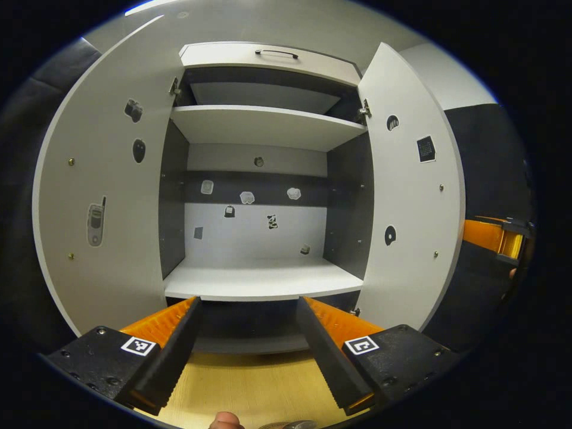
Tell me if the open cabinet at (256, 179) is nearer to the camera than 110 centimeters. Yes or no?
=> yes
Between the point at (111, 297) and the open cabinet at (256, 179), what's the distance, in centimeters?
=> 55.0 centimeters
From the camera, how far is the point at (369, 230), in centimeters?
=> 42.8 centimeters
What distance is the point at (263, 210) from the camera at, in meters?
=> 0.621 meters
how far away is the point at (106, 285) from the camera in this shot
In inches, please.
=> 5.0 inches
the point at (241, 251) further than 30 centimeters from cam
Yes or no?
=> yes
